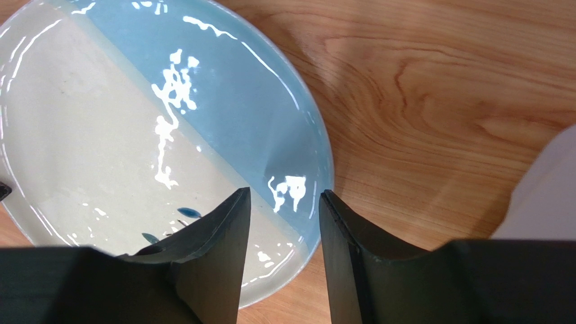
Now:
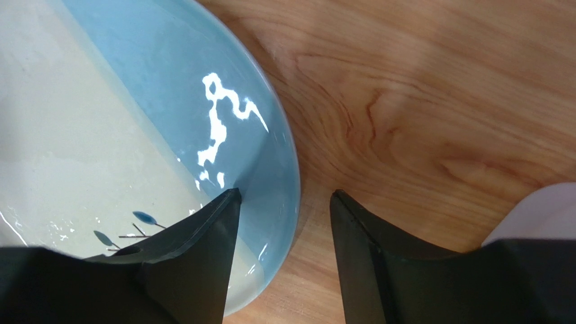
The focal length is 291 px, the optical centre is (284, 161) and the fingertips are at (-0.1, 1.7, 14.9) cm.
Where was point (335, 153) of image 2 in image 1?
[369, 125]
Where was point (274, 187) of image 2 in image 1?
[308, 167]
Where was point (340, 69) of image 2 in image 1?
[365, 46]
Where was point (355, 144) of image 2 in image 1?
[387, 114]
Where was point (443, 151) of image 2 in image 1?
[477, 111]
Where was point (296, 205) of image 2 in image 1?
[330, 182]
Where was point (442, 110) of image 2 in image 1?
[471, 70]
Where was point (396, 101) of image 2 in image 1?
[423, 68]
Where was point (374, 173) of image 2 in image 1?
[409, 141]
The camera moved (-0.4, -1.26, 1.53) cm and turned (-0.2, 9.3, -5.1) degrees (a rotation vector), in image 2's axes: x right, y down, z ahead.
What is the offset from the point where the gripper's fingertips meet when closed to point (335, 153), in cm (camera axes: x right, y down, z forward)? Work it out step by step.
In image 1: (369, 125)
Lens distortion: small
Corrected for the turn = (369, 125) rotated by (0.2, -9.3, 5.1) degrees = (322, 131)
Disparity in y = 131 - 153 = -22 px
Pixels from centre = 131 - 161 = -30 px
Depth = (focal length · move down - pixels from centre · move ahead) / disparity = (291 · (-1.26) - (-30) · 1.53) / (-22) = (-366.66 - (-45.9)) / (-22) = -320.76 / (-22) = 14.6 cm
Right of the camera = (x - centre x) · depth / focal length = (335 - 284) · 14.6 / 291 = 2.6 cm
Down from the camera = (y - centre y) · depth / focal length = (153 - 161) · 14.6 / 291 = -0.4 cm
From the fingertips = (right, down, depth) - fingertips = (2.6, -0.4, 14.6) - (-0.1, 1.7, 14.9) = (2.7, -2.1, -0.3) cm
Is that point where the fingertips would close? maybe
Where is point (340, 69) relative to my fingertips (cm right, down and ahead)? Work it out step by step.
In image 1: (365, 46)
Lens distortion: small
Corrected for the turn = (365, 46) rotated by (0.2, -9.3, 5.1) degrees = (326, 54)
Disparity in y = 54 - 69 = -15 px
Pixels from centre = 54 - 161 = -107 px
Depth = (focal length · move down - pixels from centre · move ahead) / disparity = (291 · (-1.26) - (-107) · 1.53) / (-15) = (-366.66 - (-163.71)) / (-15) = -202.95 / (-15) = 13.5 cm
Right of the camera = (x - centre x) · depth / focal length = (340 - 284) · 13.5 / 291 = 2.6 cm
Down from the camera = (y - centre y) · depth / focal length = (69 - 161) · 13.5 / 291 = -4.3 cm
From the fingertips = (right, down, depth) - fingertips = (2.6, -4.3, 13.5) - (-0.1, 1.7, 14.9) = (2.7, -6.0, -1.4) cm
Is that point where the fingertips would close? no
